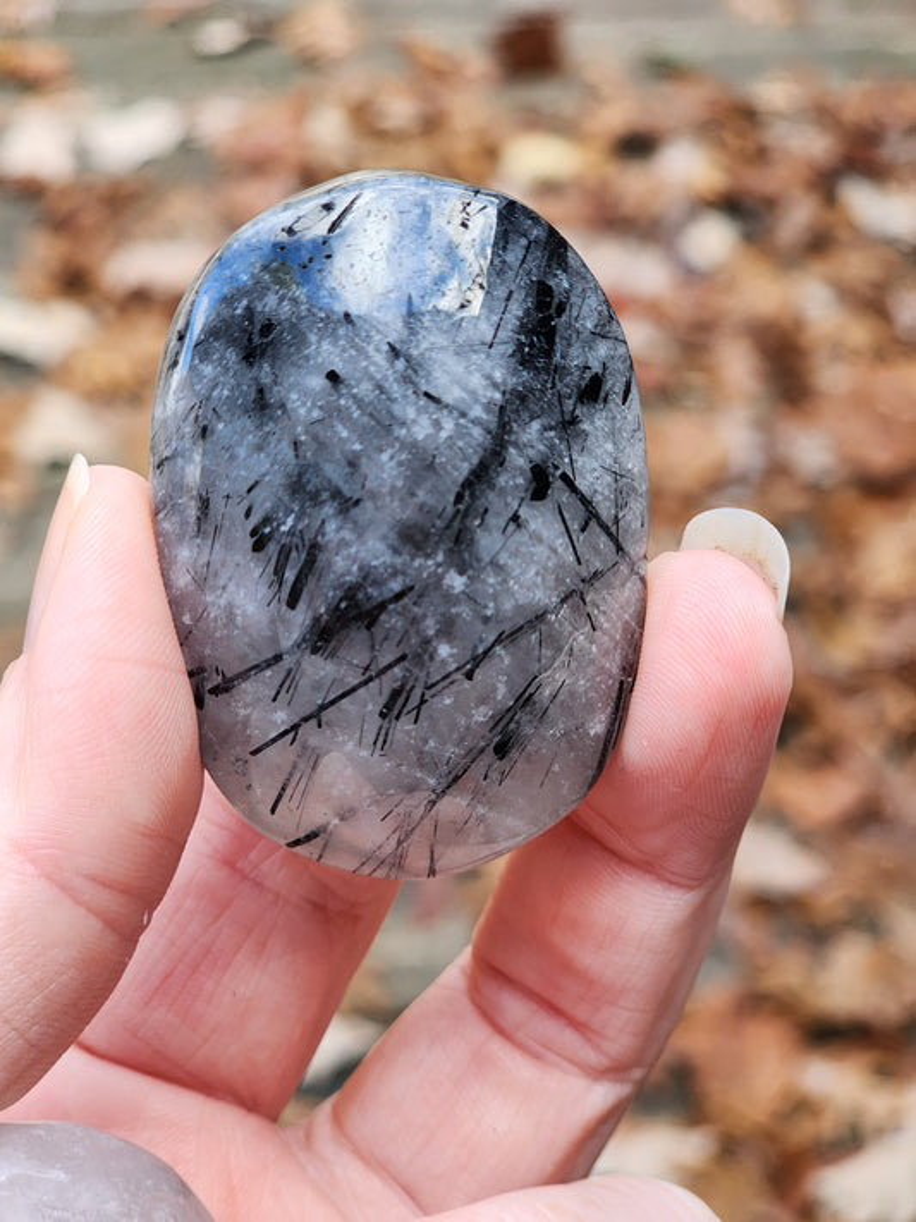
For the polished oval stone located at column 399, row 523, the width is 1.6 inches.
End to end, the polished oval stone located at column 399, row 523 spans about 2.4 inches.
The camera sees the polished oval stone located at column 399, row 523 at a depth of 6.6 inches.
